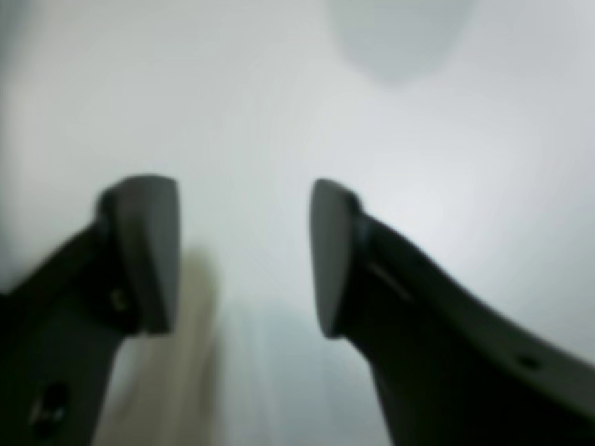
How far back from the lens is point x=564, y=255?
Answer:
Approximately 7.6 inches.
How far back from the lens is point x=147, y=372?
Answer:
Approximately 5.3 inches.
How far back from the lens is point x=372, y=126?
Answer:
Approximately 7.4 inches.
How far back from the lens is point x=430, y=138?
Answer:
Approximately 7.6 inches.
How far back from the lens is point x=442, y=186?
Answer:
Approximately 7.4 inches.
